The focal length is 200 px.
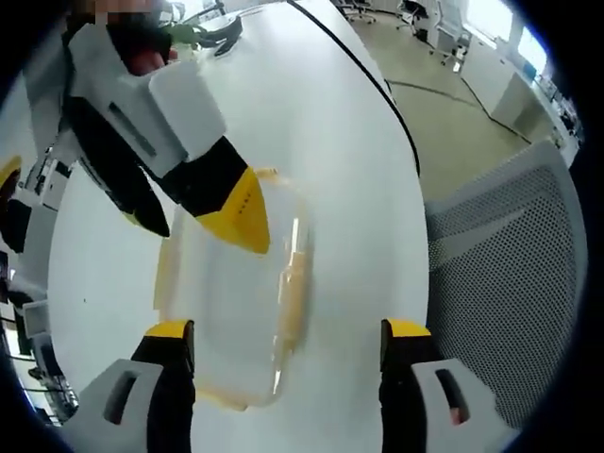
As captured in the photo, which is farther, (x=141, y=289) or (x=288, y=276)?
(x=141, y=289)

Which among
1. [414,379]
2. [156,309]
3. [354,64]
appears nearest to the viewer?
[414,379]

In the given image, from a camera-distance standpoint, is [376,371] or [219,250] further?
[219,250]

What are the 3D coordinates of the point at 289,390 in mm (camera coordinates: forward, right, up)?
(159, -7, -169)

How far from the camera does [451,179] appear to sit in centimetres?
97.4

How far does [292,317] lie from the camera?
0.597ft

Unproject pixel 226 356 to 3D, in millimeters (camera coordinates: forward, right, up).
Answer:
(178, -76, -140)

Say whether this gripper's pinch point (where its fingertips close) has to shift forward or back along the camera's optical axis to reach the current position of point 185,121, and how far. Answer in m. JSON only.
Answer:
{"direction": "back", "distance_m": 0.085}

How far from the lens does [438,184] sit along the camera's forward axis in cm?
98.1

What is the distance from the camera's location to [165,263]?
0.719 feet

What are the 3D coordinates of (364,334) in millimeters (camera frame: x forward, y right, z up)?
(167, 67, -103)

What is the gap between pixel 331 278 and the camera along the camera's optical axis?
0.614 feet

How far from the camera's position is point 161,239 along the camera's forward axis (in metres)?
0.231

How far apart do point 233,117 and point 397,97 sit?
1.573 metres

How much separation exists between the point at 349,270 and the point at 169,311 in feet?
0.731

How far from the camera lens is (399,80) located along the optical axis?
1260 mm

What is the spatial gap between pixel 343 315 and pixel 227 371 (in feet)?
0.469

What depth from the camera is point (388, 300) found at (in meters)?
0.172

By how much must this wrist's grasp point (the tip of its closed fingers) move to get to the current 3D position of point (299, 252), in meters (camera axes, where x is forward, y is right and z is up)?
(0.075, 0.006, 0.027)

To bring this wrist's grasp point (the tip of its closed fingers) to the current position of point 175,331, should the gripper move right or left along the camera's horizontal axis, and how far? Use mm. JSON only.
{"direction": "left", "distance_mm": 57}

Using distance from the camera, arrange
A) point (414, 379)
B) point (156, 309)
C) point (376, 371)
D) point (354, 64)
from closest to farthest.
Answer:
point (414, 379) < point (376, 371) < point (156, 309) < point (354, 64)

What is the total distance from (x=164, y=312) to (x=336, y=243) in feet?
0.754

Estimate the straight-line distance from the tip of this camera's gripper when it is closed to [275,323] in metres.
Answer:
0.075

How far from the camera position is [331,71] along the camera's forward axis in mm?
279

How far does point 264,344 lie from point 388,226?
0.176 m

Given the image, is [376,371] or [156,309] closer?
[376,371]
